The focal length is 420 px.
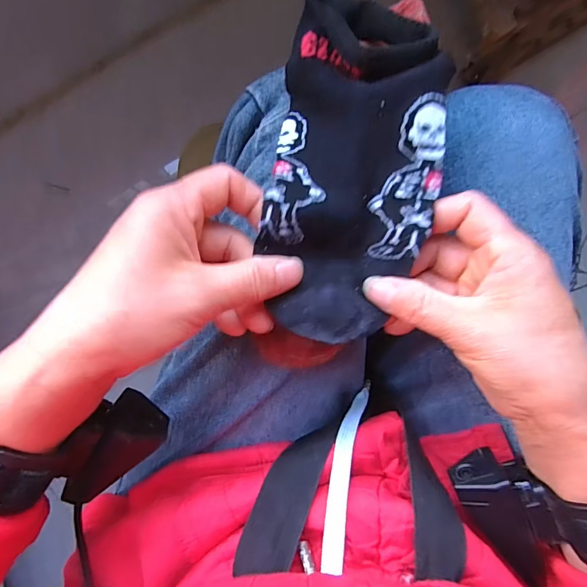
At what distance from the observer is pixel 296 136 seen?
0.234m

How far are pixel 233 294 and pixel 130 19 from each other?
664 millimetres

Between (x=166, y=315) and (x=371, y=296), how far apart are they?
110mm

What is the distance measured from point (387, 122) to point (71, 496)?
268mm

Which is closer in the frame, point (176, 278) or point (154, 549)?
point (176, 278)

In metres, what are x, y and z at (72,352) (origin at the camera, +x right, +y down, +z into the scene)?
(-0.088, 0.024, 0.160)

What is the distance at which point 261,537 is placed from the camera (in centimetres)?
22.1

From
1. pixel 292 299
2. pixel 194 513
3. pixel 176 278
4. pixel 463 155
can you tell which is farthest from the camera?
pixel 463 155

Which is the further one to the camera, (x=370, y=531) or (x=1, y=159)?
(x=1, y=159)

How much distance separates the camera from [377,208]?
0.756ft

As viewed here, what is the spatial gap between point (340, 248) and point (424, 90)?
8.7 cm

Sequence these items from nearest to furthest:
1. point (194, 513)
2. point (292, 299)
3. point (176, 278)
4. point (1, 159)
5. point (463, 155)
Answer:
point (176, 278) < point (292, 299) < point (194, 513) < point (463, 155) < point (1, 159)

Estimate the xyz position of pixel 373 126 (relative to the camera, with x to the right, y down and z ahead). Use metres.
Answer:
(0.041, -0.085, 0.223)

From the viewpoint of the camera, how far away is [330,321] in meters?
0.213

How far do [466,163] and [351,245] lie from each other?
9.6 centimetres

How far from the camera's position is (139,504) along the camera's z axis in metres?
0.261

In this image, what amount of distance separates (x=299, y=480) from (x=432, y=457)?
4.35 inches

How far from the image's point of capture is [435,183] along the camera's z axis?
8.69 inches

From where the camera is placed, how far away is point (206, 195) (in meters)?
0.197

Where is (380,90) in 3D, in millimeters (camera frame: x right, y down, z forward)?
(43, -101, 219)

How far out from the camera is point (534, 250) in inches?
8.15

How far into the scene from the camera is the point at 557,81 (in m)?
1.225

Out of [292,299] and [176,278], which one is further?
[292,299]
